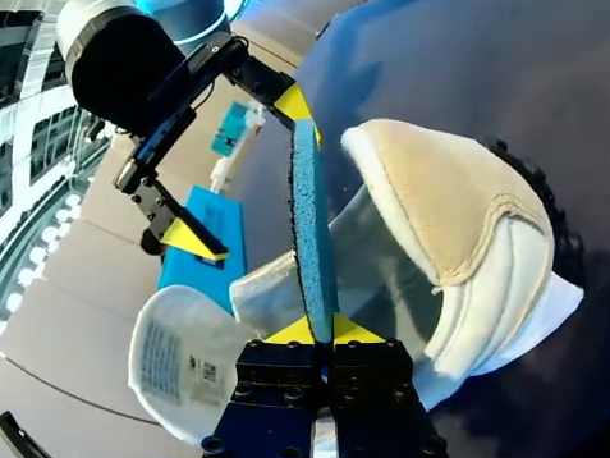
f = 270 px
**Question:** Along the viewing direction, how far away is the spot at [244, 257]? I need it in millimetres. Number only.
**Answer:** 514

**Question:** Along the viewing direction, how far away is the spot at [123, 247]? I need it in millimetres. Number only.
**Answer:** 2057

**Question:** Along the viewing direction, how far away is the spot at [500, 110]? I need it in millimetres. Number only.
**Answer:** 147

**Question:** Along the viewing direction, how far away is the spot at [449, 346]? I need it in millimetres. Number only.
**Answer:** 75

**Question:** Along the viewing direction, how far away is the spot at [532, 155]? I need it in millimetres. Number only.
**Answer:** 119

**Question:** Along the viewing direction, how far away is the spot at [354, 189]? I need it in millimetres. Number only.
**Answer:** 281

